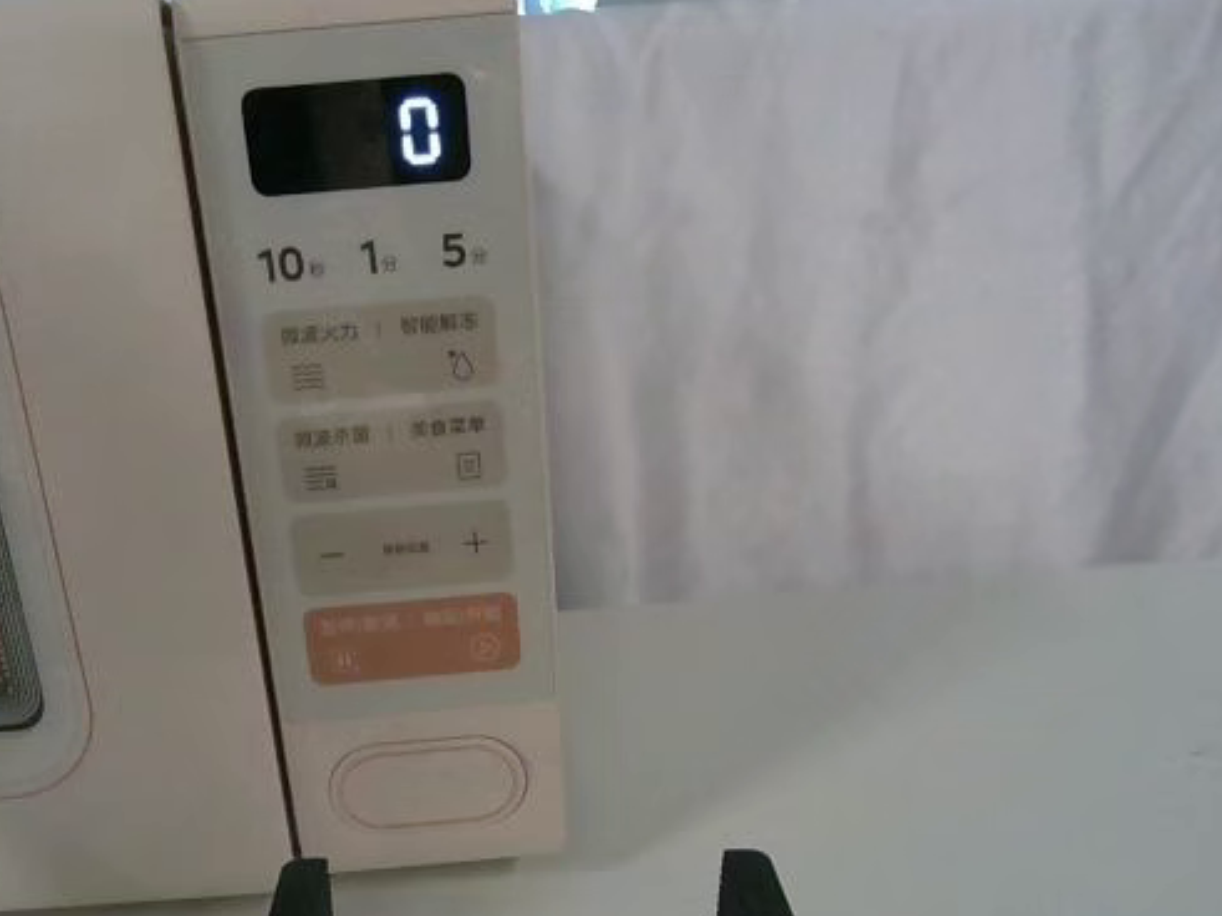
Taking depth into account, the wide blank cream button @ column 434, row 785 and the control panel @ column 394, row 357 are 0.123 meters apart.
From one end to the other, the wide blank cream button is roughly 0.058 meters.
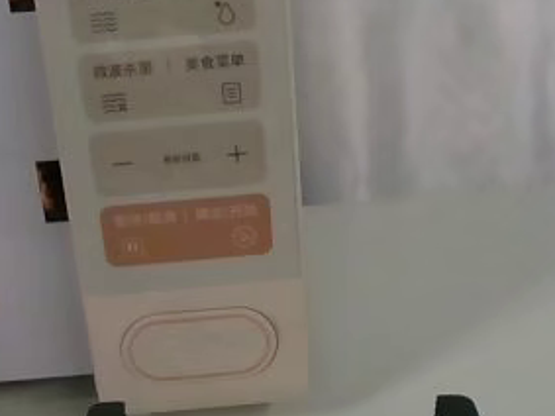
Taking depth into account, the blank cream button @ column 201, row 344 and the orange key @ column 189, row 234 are 0.044 meters apart.
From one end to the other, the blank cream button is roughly 0.057 meters.
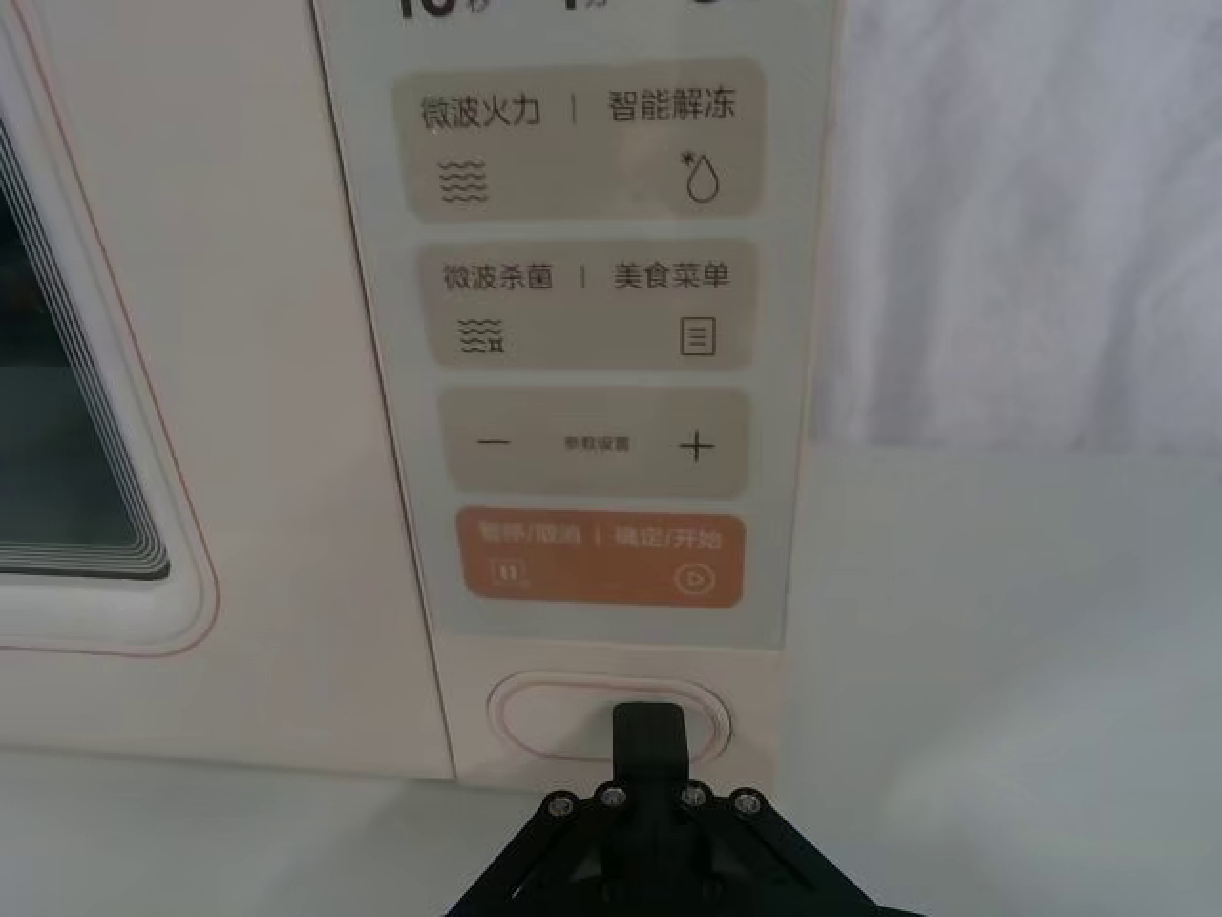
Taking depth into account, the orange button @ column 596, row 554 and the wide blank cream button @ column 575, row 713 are 0.046 meters apart.
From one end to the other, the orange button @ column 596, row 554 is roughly 0.058 meters.
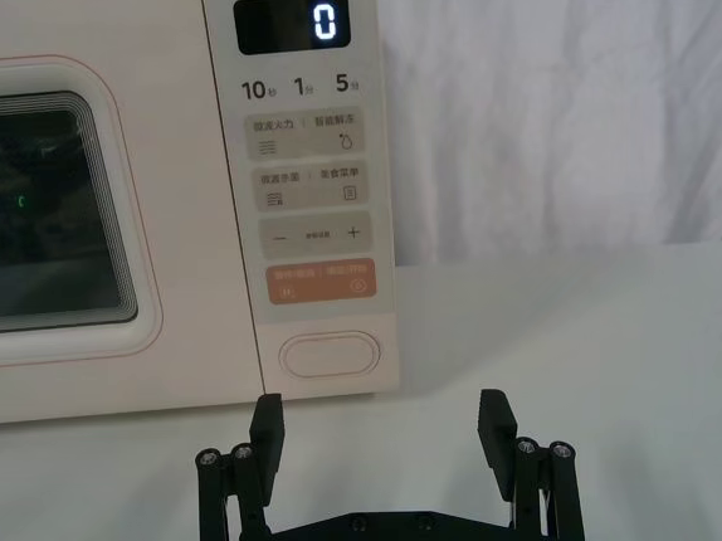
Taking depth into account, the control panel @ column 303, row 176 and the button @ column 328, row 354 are 0.103 meters apart.
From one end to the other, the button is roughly 0.057 meters.
